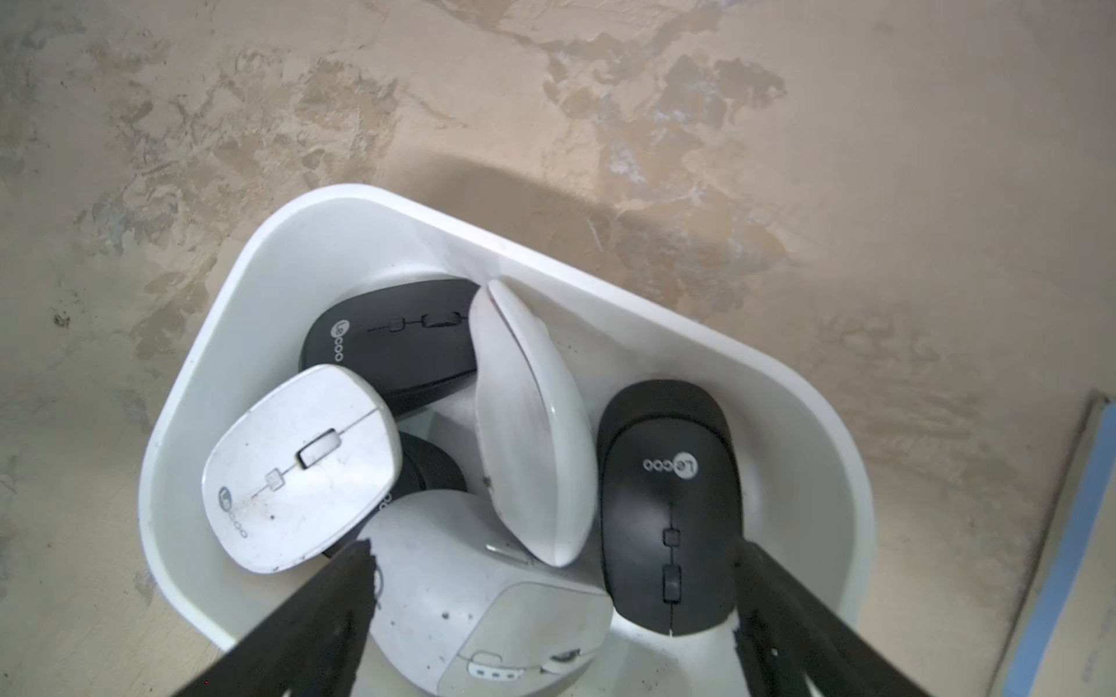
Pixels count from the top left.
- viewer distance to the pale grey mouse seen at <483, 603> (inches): 5.5
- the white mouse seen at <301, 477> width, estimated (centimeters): 8.7
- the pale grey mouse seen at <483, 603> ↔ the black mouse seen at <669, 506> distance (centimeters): 7.9
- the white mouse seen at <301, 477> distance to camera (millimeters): 151
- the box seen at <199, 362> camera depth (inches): 6.6
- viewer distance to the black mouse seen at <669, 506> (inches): 6.2
